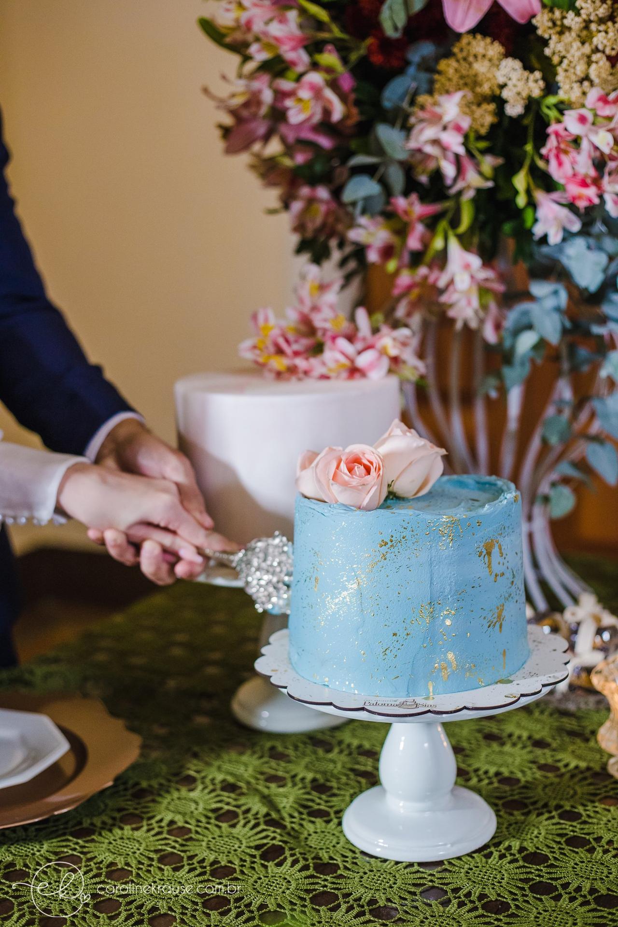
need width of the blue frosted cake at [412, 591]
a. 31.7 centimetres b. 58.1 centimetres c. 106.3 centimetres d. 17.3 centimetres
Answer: d. 17.3 centimetres
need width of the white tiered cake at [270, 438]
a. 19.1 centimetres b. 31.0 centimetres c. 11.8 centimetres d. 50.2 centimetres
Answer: a. 19.1 centimetres
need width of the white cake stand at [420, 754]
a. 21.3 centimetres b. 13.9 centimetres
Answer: a. 21.3 centimetres
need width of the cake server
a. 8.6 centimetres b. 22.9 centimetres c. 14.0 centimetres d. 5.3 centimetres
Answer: d. 5.3 centimetres
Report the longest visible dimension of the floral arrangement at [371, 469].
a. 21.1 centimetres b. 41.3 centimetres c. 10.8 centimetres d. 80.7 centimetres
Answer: c. 10.8 centimetres
